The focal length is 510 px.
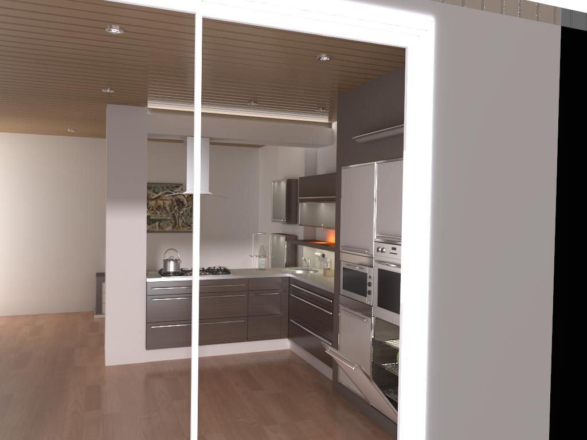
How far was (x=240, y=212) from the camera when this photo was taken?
8.76 meters

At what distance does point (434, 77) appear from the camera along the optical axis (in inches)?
99.0

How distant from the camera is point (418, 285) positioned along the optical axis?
2.54 m

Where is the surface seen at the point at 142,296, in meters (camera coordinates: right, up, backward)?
(-1.60, -0.81, -5.37)

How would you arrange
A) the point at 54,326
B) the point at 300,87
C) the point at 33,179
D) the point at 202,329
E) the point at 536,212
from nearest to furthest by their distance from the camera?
the point at 536,212 < the point at 300,87 < the point at 202,329 < the point at 54,326 < the point at 33,179

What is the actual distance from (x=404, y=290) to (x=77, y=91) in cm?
364

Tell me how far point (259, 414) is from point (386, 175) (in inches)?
85.1

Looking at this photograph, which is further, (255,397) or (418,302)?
(255,397)

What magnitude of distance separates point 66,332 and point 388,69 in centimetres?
530

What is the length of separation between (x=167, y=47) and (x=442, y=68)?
5.86ft

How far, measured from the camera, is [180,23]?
286 cm

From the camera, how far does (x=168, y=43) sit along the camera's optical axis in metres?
3.23

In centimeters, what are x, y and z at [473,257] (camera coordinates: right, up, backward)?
(93, -19, -263)

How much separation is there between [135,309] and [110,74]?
97.9 inches

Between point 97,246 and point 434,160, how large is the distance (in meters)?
6.63

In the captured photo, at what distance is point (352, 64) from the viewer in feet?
11.9

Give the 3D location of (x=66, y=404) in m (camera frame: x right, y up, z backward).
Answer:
(-1.89, -1.54, -4.23)

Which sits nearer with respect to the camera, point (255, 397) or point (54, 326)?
point (255, 397)

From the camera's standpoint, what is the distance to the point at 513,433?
2768mm

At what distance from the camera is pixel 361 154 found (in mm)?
4213

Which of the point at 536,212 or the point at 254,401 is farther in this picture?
the point at 254,401

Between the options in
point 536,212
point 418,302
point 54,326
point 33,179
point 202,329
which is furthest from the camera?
point 33,179

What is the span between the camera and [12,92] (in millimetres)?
4730
